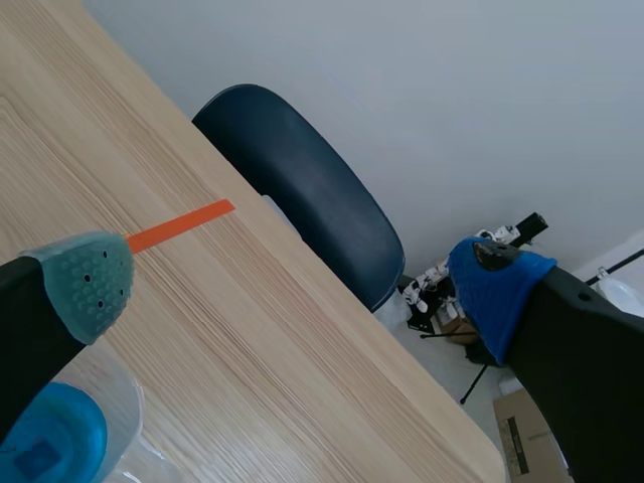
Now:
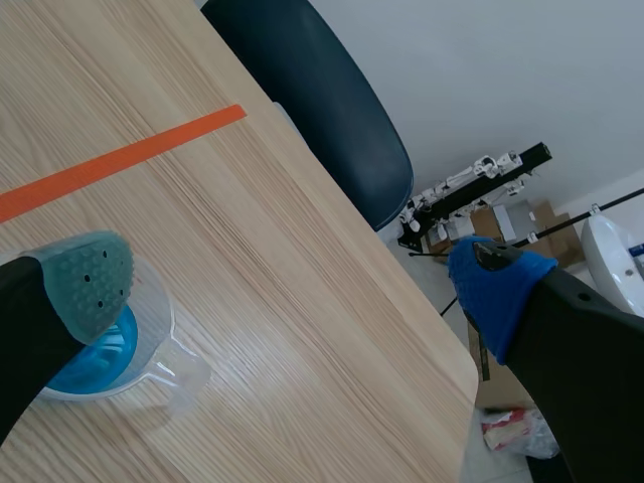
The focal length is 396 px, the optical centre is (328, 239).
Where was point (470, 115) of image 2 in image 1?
[460, 193]
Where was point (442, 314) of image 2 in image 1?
[461, 402]
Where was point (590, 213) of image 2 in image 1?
[598, 277]
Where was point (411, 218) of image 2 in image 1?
[417, 299]
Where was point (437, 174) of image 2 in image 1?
[437, 253]
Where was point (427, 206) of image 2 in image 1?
[432, 285]
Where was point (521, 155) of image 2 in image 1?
[518, 226]
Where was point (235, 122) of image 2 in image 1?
[223, 215]
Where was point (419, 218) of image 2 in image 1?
[425, 298]
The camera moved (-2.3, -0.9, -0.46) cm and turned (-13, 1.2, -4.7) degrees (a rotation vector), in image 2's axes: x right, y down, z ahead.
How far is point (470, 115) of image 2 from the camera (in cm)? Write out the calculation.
In image 1: (460, 193)
Lens distortion: small
Without the rotation = (460, 193) rotated by (13, -1.2, 4.7) degrees = (465, 110)
Shift in x = 465 − 470 = -5 px, too small to triangulate
Depth by eye ≈ 149.1 cm
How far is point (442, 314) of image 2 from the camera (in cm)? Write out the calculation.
In image 1: (461, 402)
Lens distortion: small
Without the rotation = (461, 402) rotated by (13, -1.2, 4.7) degrees = (434, 313)
Shift in x = 434 − 442 = -8 px, too small to triangulate
Depth by eye ≈ 200.3 cm
